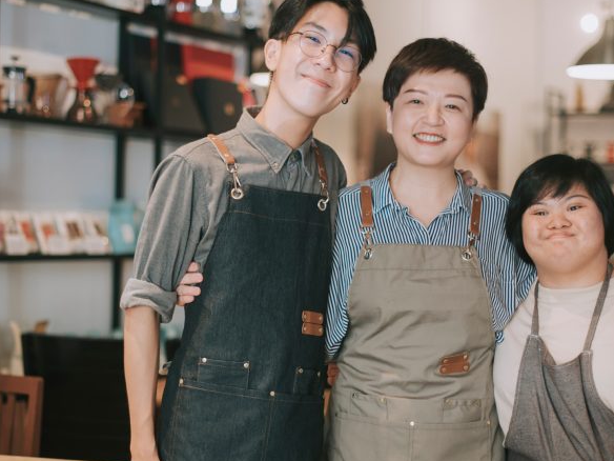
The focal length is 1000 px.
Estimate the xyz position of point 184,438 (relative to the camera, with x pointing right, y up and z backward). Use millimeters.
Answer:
(-242, -410, -1960)

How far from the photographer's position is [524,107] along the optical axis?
10.0m

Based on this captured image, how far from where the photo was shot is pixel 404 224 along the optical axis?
2.18 metres

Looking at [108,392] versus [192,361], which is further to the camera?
[108,392]

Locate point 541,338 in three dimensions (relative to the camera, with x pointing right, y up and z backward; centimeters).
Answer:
(51, -23, -216)

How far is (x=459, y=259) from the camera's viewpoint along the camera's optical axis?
2.15 meters

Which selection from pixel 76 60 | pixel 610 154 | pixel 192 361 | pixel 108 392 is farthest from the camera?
pixel 610 154

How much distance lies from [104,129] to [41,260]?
0.68 m

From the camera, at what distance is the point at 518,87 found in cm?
991

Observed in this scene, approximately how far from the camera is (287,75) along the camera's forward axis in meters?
2.11

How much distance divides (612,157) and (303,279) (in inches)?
317

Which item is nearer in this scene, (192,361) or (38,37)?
(192,361)

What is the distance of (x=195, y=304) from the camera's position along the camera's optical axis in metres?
2.00

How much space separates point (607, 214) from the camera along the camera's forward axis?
2.20 metres

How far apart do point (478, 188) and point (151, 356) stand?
0.85 m

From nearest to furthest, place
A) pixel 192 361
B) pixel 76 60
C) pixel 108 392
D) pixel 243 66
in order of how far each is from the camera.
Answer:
pixel 192 361 < pixel 108 392 < pixel 76 60 < pixel 243 66

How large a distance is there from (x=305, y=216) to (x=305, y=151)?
6.4 inches

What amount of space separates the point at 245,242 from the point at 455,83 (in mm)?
593

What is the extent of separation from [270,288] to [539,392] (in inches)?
24.1

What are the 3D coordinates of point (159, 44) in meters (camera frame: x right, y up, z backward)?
(-0.72, 0.90, -4.87)

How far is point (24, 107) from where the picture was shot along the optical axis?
4.24 meters

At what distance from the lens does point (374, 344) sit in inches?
82.8

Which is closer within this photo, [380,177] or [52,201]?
[380,177]
